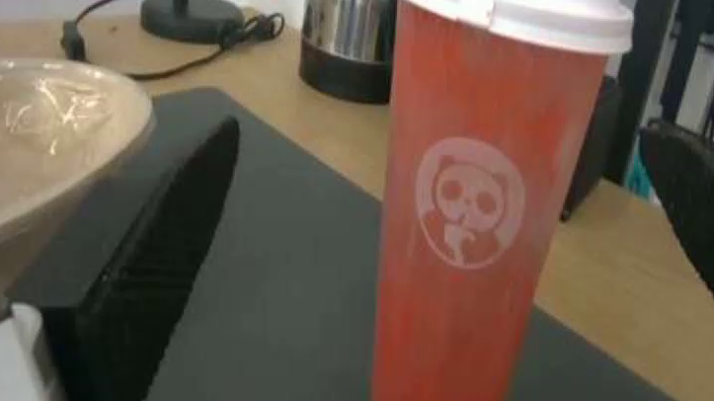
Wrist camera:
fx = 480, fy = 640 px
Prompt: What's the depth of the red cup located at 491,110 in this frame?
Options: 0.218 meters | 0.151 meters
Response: 0.151 meters

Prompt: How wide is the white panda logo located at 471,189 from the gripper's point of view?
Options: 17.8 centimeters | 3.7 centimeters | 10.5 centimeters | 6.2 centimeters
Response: 3.7 centimeters

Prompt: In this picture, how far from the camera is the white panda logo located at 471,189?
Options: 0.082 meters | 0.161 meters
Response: 0.161 meters

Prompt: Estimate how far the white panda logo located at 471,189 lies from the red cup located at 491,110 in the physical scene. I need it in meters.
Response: 0.022 meters

